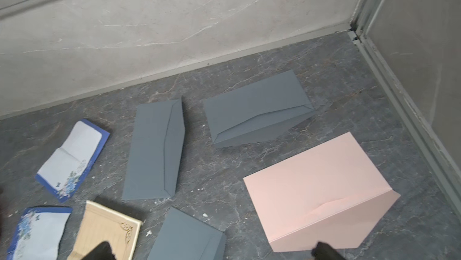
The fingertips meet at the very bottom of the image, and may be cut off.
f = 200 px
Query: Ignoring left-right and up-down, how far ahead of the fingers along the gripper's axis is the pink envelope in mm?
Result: 212 mm
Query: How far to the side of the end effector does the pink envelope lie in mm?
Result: right 181 mm
